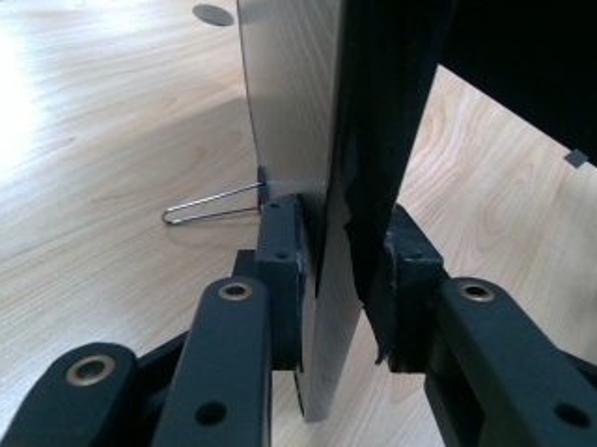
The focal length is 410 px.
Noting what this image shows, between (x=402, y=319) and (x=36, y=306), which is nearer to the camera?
(x=402, y=319)

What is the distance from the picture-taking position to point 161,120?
33.1 cm

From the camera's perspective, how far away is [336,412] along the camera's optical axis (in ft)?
0.747

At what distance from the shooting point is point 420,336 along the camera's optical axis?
0.083 metres

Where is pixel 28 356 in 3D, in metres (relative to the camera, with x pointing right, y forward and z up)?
(-0.134, 0.195, -0.066)

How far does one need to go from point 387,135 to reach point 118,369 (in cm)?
5.4

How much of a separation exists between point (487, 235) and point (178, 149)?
28.2 cm

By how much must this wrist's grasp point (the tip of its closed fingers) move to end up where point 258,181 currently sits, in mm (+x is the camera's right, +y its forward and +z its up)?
(-37, 183, 37)

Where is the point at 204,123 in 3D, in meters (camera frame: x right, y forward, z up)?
(-0.081, 0.344, 0.086)

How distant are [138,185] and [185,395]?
255 mm

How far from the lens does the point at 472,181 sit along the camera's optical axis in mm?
422

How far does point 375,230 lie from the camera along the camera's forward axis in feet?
0.263

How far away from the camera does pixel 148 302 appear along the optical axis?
23.2cm

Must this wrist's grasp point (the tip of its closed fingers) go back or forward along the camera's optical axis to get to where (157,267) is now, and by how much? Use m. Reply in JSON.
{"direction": "forward", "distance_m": 0.135}

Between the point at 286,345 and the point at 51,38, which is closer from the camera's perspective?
the point at 286,345

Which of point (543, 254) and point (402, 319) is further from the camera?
point (543, 254)

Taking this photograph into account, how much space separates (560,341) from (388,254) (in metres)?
0.313

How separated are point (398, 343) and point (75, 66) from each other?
0.367m

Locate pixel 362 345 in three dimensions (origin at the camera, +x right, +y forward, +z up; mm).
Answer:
(41, 260, -78)

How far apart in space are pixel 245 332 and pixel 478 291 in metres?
0.044

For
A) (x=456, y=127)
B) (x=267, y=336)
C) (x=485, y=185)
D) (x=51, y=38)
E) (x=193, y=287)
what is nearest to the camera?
(x=267, y=336)

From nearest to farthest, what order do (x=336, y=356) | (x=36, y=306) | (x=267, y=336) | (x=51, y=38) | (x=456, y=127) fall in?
(x=267, y=336), (x=336, y=356), (x=36, y=306), (x=51, y=38), (x=456, y=127)

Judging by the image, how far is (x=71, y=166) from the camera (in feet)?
0.897

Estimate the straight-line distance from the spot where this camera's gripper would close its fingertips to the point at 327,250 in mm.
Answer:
28

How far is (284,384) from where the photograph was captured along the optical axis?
22.8 centimetres

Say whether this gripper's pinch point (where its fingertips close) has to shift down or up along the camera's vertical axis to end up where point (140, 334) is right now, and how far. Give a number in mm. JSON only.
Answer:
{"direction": "down", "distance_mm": 55}

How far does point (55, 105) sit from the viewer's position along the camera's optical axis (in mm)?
303
